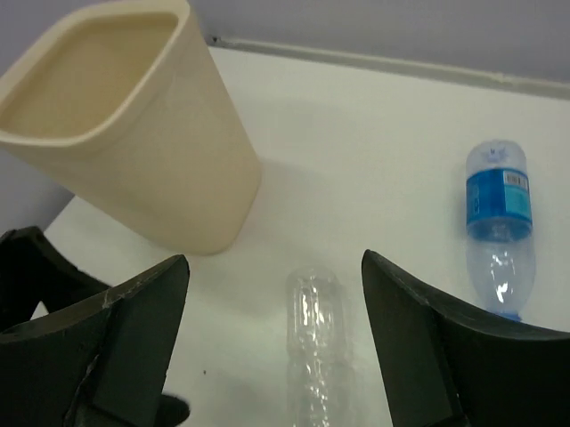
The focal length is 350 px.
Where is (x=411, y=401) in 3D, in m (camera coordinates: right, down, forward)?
(0.033, 0.049, 0.092)

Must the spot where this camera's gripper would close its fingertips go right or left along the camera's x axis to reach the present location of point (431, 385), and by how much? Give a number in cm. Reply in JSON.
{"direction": "right", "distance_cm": 3.8}

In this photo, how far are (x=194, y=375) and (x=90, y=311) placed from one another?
0.382 meters

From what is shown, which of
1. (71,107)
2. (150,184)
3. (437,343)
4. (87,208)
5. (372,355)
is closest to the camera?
(437,343)

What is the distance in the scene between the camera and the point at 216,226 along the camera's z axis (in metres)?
0.453

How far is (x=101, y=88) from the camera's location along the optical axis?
1.465ft

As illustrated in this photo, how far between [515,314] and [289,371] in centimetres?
23.9

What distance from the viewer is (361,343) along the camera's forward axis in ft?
1.279

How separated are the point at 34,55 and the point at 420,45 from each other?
21.24 inches

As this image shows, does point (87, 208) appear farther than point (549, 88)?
Yes

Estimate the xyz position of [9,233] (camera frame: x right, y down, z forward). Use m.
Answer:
(-0.178, 0.011, 0.224)

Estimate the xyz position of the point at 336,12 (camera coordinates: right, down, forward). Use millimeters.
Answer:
(85, -350, 600)

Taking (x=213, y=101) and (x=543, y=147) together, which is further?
(x=543, y=147)

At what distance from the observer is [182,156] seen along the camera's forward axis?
35.8 centimetres

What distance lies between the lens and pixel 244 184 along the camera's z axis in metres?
0.489

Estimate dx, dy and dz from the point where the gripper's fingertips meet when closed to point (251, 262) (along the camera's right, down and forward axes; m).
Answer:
(-0.042, 0.044, 0.329)

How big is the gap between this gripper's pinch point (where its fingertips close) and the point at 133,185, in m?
0.246

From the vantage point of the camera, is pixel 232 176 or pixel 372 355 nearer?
pixel 372 355

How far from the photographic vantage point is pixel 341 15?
599 millimetres

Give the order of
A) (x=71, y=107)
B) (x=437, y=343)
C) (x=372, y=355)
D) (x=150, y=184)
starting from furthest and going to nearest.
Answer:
1. (x=71, y=107)
2. (x=372, y=355)
3. (x=150, y=184)
4. (x=437, y=343)

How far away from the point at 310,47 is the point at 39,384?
733 millimetres

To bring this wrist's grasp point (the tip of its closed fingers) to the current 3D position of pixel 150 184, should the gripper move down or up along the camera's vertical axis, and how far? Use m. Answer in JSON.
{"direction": "up", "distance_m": 0.051}

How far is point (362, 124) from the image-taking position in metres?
0.547

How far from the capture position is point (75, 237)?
0.595 meters

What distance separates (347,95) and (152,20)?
322 mm

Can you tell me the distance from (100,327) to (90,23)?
0.455 metres

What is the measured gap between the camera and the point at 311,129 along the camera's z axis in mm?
570
